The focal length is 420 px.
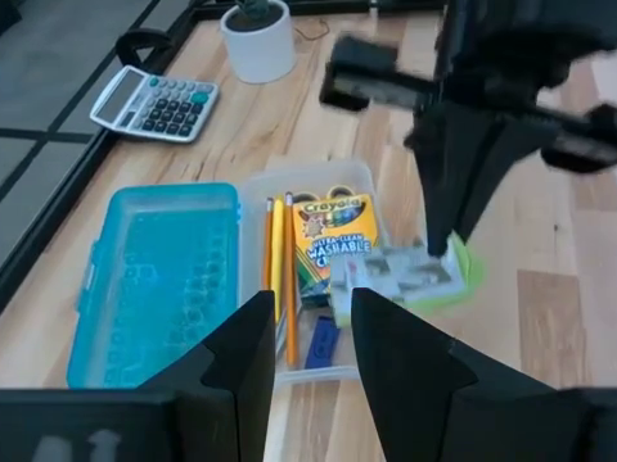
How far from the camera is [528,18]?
0.202 m

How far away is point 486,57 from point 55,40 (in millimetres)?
3578

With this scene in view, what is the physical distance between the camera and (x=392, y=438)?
8.0 centimetres

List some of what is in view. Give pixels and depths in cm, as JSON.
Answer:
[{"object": "crayon packet", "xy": [336, 231], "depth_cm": 37.4}]

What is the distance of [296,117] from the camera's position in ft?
1.781

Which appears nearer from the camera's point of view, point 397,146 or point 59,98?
point 397,146

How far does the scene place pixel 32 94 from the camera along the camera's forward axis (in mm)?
2519

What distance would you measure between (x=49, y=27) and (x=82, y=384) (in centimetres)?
368.8

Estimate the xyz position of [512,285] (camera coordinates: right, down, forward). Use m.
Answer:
(0.175, 0.047, 0.374)

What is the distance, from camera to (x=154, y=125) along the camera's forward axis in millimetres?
541

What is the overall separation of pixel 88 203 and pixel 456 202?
17.17 inches

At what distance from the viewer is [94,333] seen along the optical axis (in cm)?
38.2

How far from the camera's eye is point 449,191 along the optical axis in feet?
0.796

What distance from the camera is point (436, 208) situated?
252 mm

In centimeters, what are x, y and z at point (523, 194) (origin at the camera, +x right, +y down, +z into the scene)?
(21.2, -3.6, 43.0)

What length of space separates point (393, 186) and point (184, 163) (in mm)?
257

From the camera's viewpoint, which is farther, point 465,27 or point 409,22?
point 409,22

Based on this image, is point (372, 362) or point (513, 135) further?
point (513, 135)
